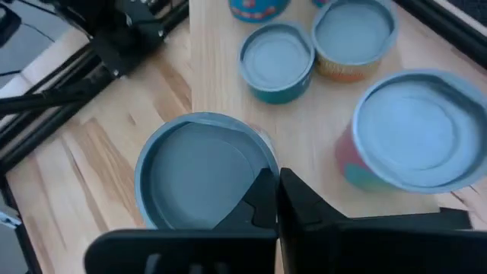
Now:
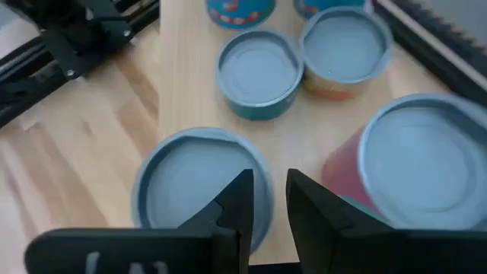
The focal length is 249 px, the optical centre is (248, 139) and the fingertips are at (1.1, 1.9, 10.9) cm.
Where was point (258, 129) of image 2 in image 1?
[277, 111]
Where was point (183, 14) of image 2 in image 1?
[210, 14]
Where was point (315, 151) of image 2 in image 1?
[329, 130]
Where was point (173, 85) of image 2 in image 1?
[203, 78]
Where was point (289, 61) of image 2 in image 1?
[302, 49]
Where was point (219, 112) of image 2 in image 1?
[243, 98]
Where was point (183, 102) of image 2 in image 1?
[212, 91]
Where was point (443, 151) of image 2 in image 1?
[430, 118]
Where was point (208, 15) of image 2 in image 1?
[231, 12]
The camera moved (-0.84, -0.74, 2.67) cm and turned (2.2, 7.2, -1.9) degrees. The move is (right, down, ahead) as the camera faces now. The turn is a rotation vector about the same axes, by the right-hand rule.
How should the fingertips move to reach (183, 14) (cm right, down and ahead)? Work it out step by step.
Match in image 1: (210, 14)
Lens distortion: small
Without the rotation = (210, 14) rotated by (-2.2, -7.2, 1.9) degrees = (182, 21)
Shift in y = 21 − 14 = 7 px, too small to triangulate
Estimated depth ≈ 22.0 cm
Right of the camera = (x − centre x) × depth ÷ focal length = (183 − 248) × 22.0 ÷ 249 = -5.7 cm
Down from the camera = (y − centre y) × depth ÷ focal length = (14 − 139) × 22.0 ÷ 249 = -11.0 cm
Offset = (right, down, depth) − fingertips = (-5.7, -11.0, 22.0) − (1.1, 1.9, 10.9) = (-6.8, -12.9, 11.1) cm
Between the fingers? no
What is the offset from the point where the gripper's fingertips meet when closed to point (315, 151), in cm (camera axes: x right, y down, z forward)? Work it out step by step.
Match in image 1: (329, 130)
Lens distortion: small
Without the rotation = (329, 130) rotated by (-2.2, -7.2, 1.9) degrees = (296, 142)
Shift in x = 296 − 315 = -19 px
Pixels from centre = 296 − 248 = 48 px
Depth = (focal length × move right − pixels from centre × move ahead) ÷ shift = (249 × (-0.84) − 48 × 2.67) ÷ (-19) = (-209.16 − 128.16) ÷ (-19) = -337.32 ÷ (-19) = 17.8 cm
Right of the camera = (x − centre x) × depth ÷ focal length = (315 − 248) × 17.8 ÷ 249 = 4.8 cm
Down from the camera = (y − centre y) × depth ÷ focal length = (151 − 139) × 17.8 ÷ 249 = 0.9 cm
Offset = (right, down, depth) − fingertips = (4.8, 0.9, 17.8) − (1.1, 1.9, 10.9) = (3.7, -1.0, 6.9) cm
Between the fingers? no
